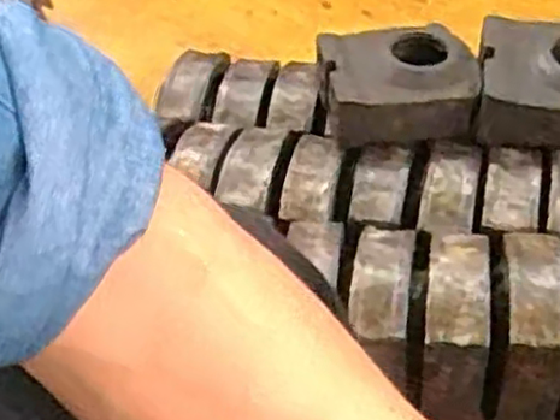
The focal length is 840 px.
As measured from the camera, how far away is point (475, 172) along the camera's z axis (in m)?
1.000

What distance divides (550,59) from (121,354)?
2.810 ft

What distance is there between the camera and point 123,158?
0.939ft

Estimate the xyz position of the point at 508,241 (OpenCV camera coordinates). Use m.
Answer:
(0.252, 0.035, 0.918)

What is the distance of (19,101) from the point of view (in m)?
0.269

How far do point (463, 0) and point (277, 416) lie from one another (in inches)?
60.74

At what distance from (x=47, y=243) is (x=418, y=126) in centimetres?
84.0

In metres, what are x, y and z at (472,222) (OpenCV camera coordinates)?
(0.222, 0.015, 0.962)

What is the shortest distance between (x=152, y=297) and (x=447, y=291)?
60.0 centimetres

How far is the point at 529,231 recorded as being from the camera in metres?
0.937

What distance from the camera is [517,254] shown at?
2.939 feet

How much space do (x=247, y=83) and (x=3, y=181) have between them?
0.933m

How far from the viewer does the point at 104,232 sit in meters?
0.280

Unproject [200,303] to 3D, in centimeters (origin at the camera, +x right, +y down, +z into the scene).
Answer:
(-2.8, 3.3, 29.7)

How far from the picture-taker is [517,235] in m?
0.930

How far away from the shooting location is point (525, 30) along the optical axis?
3.447ft

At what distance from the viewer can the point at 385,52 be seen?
3.562ft
